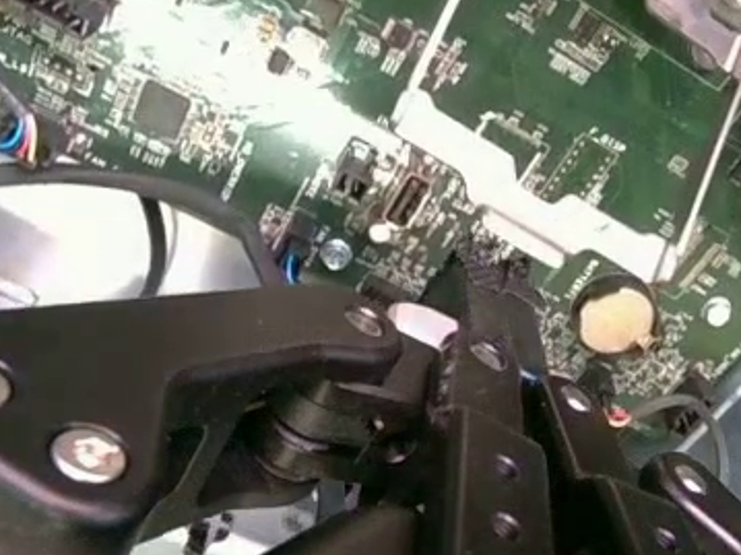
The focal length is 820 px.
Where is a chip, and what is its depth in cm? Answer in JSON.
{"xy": [164, 110], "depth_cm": 18.8}
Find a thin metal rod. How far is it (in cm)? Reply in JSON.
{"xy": [430, 54], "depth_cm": 17.7}
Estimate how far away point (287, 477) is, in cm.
10.9
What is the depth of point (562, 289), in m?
0.214
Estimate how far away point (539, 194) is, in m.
0.198
